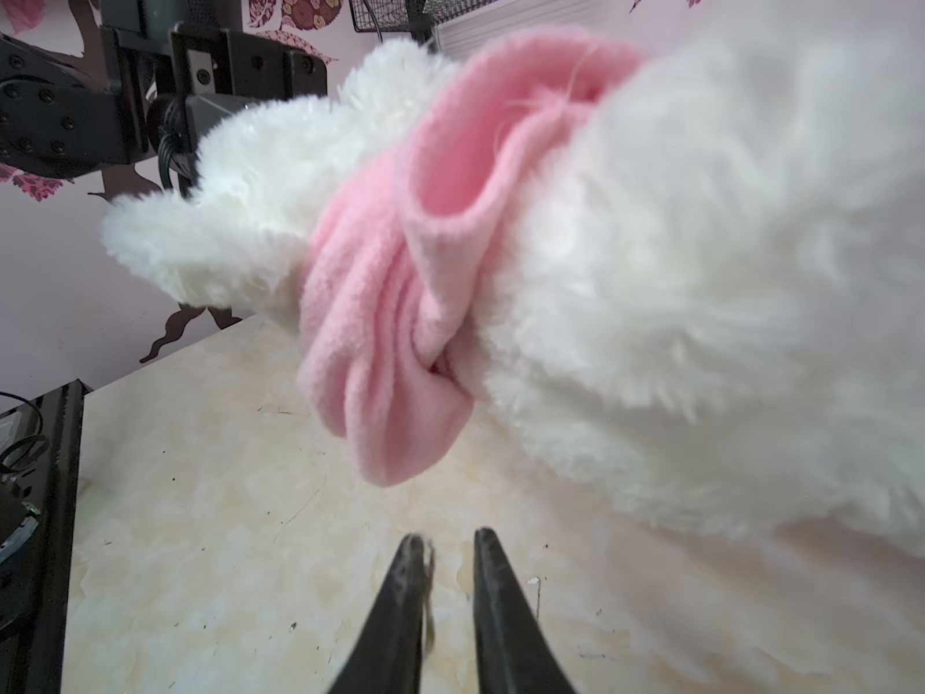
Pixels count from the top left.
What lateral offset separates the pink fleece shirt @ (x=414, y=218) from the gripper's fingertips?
0.4 cm to the left
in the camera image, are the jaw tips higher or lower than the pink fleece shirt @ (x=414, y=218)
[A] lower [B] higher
[A]
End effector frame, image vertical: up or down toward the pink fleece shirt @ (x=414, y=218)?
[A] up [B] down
[A]
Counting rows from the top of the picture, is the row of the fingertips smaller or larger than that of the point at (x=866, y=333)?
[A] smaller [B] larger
[B]
